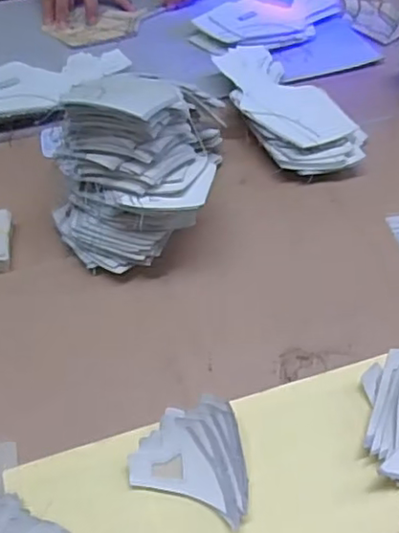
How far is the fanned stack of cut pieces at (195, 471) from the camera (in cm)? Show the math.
Edge pixels: (227, 403), (227, 524)
Real size ≈ 8.8 cm
Size in pixels = 524 - 403 = 121 px
Focal length ≈ 610 px
Depth = focal length · real size / size in pixels = 610 · 8.8 / 121 = 44.4 cm
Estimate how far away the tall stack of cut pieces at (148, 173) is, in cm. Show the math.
Edge pixels: (121, 73), (121, 274)
Real size ≈ 17.5 cm
Size in pixels = 274 - 73 = 201 px
Depth = focal length · real size / size in pixels = 610 · 17.5 / 201 = 53.1 cm
